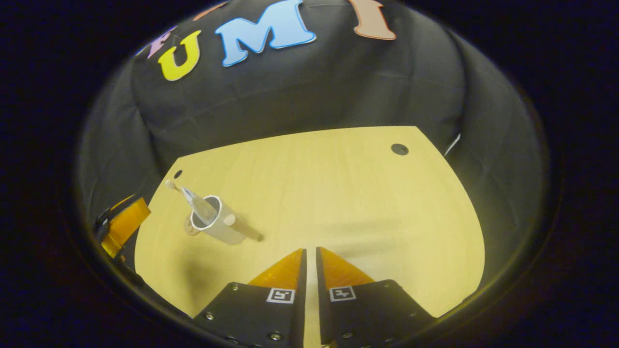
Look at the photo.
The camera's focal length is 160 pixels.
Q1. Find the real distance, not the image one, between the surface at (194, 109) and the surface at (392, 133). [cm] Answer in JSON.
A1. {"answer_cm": 81}

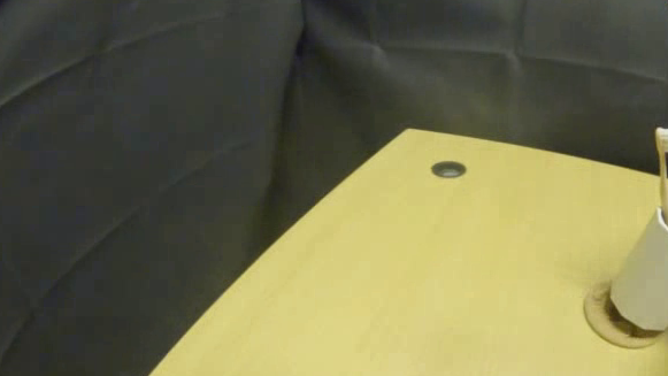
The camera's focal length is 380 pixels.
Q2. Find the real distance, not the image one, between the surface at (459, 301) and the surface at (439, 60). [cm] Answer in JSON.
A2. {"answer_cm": 62}

